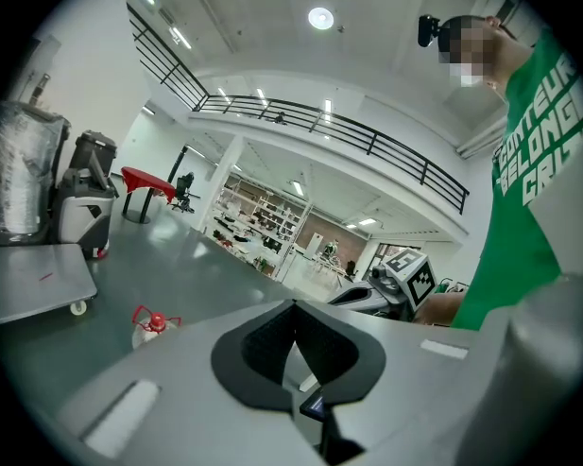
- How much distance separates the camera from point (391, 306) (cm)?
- approx. 17.9 cm
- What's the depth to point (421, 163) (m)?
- approx. 2.251 m
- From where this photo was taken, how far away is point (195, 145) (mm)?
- approx. 5118 mm
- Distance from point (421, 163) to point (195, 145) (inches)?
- approx. 317.8 in
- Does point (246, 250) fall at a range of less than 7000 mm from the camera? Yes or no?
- yes
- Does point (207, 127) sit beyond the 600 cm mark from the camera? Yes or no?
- no
